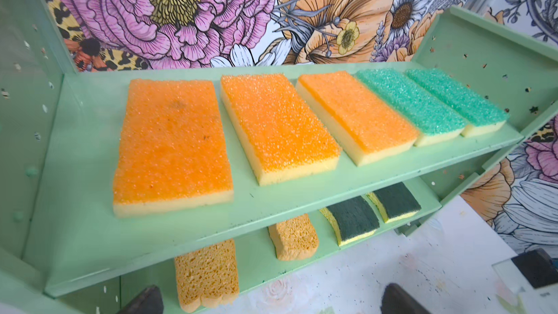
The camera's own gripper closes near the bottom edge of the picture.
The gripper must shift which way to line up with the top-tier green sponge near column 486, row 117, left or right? right
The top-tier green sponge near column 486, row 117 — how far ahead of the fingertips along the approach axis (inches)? 7.6 inches
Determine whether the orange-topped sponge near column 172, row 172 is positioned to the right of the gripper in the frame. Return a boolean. false
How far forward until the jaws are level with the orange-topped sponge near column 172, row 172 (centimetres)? 6.6 centimetres
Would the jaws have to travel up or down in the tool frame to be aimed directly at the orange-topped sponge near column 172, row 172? up
